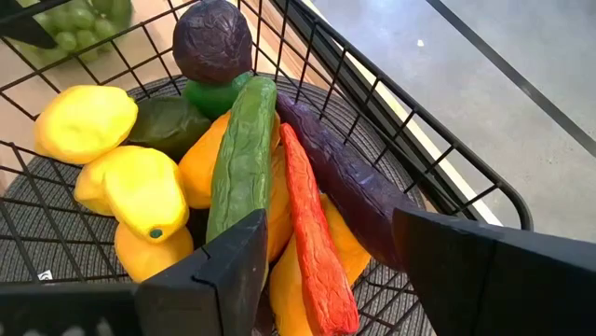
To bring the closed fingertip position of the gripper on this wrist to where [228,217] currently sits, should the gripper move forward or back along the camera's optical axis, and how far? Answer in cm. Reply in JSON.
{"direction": "forward", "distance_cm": 6.6}

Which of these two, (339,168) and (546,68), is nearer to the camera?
(339,168)

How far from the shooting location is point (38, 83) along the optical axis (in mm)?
306

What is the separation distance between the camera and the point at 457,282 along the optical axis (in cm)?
6.9

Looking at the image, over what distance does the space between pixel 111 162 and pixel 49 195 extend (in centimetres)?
11.5

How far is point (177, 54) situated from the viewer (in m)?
0.223

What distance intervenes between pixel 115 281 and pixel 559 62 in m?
2.011

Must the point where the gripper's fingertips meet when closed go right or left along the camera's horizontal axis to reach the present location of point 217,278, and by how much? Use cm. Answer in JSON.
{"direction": "left", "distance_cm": 2.8}

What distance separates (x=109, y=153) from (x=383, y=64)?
4.539ft

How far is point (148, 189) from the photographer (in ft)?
0.602

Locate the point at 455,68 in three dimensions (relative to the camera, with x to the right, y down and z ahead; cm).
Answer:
(72.6, -47.9, 144.0)

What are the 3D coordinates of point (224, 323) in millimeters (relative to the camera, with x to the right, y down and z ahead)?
(-17, 33, 64)

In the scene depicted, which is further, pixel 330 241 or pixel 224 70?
pixel 224 70

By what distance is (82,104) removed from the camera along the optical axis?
0.208 metres

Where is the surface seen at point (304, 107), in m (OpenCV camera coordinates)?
(0.000, -0.048, 0.241)

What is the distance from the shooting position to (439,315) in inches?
3.06

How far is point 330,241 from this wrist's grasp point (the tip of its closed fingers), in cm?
8.2

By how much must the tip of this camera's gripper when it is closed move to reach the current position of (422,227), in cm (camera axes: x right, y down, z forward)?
(2.2, -0.2, -2.6)

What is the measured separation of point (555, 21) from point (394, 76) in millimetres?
1045

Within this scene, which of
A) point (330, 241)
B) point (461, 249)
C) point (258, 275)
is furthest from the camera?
point (330, 241)

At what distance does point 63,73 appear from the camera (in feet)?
1.029

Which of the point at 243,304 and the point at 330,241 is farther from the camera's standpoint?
the point at 330,241

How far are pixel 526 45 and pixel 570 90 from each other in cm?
30.9

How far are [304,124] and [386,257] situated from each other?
112 millimetres

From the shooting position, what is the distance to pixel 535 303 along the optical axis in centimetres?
4.9

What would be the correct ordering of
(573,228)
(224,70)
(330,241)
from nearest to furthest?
(330,241), (224,70), (573,228)

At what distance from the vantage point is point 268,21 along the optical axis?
36.6 cm
